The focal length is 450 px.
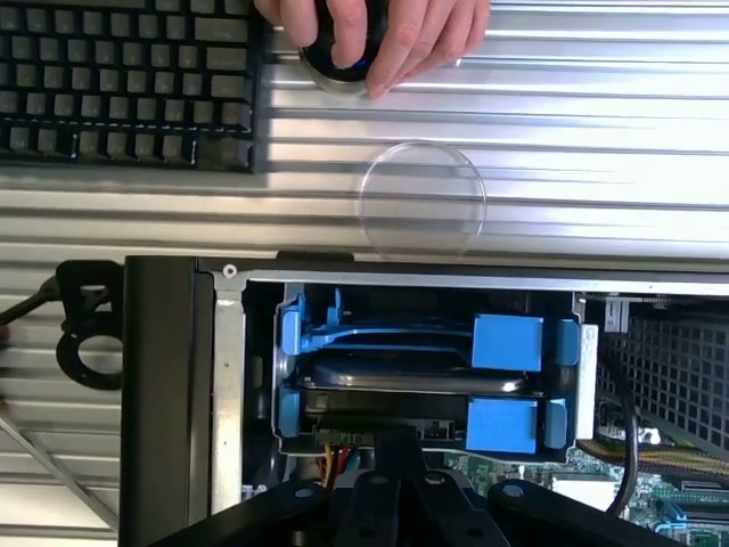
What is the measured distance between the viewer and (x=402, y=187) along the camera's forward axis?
329mm

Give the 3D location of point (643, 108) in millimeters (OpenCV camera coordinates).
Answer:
(205, -125, 325)

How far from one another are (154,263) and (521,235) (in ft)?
0.838

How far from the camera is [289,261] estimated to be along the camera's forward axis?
0.522 ft

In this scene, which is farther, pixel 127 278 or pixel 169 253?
pixel 169 253

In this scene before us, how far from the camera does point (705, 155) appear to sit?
0.324m

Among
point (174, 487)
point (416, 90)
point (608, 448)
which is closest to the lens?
point (174, 487)

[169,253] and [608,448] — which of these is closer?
[608,448]

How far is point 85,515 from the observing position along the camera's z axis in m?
0.337

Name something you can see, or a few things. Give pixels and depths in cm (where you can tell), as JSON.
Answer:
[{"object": "clear round disc", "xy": [422, 199]}, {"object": "black keyboard", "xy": [127, 80], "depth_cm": 30.1}, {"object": "round blue-black knob", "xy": [320, 56], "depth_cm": 30.7}, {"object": "ribbed metal worktop", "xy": [570, 127], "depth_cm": 32.6}, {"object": "disk", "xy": [399, 369], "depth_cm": 18.2}]

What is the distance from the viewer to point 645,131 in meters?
0.325

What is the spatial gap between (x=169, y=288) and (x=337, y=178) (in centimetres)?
19.6

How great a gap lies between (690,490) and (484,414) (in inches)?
9.30

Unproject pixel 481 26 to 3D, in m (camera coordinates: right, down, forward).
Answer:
(0.078, -0.167, 0.294)

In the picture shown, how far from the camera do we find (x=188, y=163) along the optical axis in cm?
30.6

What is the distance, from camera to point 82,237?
33.4 centimetres

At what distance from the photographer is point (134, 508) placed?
0.518 ft

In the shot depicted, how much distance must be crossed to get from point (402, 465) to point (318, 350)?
9.3 centimetres
